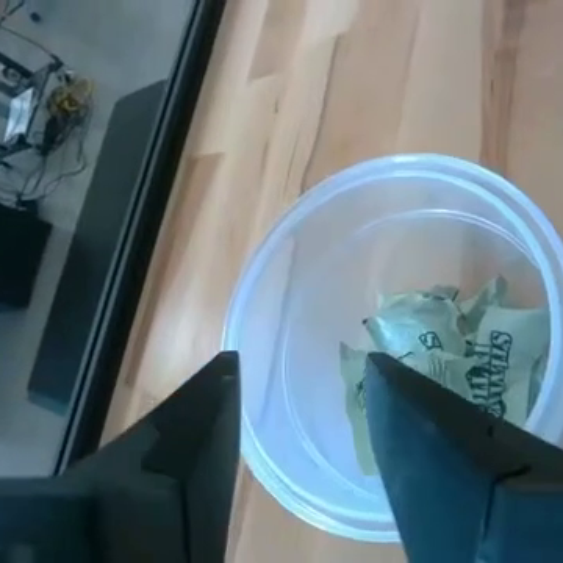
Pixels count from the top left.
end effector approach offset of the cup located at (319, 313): 2.8 in
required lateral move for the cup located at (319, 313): right
